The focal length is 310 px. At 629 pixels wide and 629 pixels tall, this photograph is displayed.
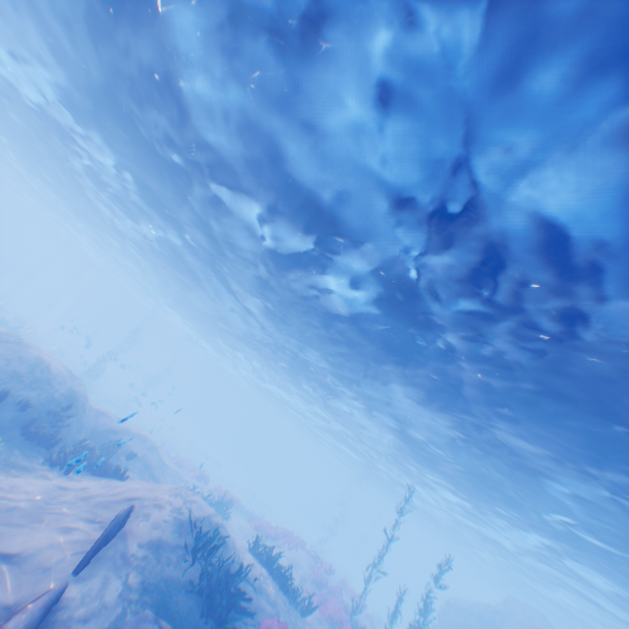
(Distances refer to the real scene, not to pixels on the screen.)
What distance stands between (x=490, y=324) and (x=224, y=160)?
35.8 ft

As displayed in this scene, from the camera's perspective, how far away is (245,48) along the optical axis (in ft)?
25.8

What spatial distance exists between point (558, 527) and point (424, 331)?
16.2m

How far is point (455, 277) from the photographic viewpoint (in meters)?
9.13

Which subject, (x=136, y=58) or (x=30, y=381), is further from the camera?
(x=30, y=381)

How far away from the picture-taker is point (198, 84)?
32.0 feet

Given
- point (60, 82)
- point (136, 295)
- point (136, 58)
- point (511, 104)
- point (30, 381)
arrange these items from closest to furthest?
point (511, 104)
point (136, 58)
point (30, 381)
point (60, 82)
point (136, 295)

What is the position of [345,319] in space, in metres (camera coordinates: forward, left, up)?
(15.28, -1.50, -0.26)

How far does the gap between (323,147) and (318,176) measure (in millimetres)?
969

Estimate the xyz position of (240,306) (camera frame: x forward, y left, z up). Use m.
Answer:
(24.27, 5.73, 0.64)

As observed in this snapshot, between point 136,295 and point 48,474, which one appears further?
point 136,295

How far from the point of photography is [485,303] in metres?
9.16

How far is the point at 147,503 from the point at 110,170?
19.6 meters

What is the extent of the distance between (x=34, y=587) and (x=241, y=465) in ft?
267

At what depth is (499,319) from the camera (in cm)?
929

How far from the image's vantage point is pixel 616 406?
8984 mm

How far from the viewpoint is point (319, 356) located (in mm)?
21500

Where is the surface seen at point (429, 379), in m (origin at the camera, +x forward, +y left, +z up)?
(14.52, -5.33, -3.02)

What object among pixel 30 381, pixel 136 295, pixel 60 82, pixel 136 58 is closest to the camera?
pixel 136 58

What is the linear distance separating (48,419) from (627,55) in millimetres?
18773

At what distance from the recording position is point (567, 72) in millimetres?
4816

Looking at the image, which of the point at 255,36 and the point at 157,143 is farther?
the point at 157,143

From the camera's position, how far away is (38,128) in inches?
883
